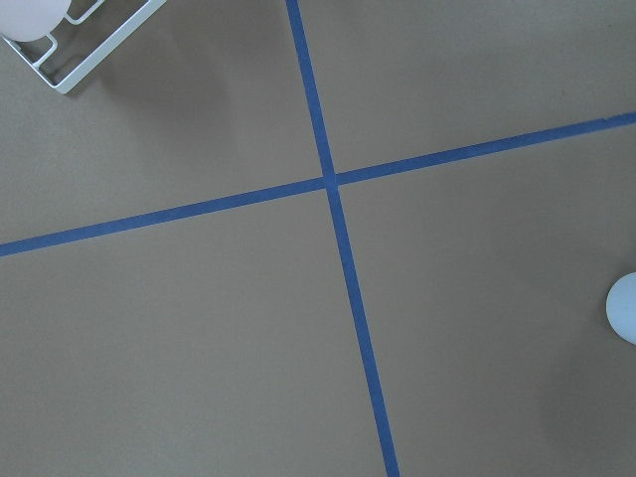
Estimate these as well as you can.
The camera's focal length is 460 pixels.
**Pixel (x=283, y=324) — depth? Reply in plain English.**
The depth of pixel (x=283, y=324) is 37.8 cm.

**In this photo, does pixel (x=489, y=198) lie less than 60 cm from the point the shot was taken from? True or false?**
true

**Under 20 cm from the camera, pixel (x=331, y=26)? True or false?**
false

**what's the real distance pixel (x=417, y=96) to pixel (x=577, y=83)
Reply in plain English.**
The actual distance between pixel (x=417, y=96) and pixel (x=577, y=83) is close to 13.4 cm.

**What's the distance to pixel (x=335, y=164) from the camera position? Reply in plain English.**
Pixel (x=335, y=164) sits 38.4 cm from the camera.

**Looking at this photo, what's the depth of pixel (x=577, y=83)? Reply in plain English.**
Pixel (x=577, y=83) lies at roughly 38.3 cm from the camera.

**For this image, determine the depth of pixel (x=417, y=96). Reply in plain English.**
The picture puts pixel (x=417, y=96) at a depth of 38.5 cm.

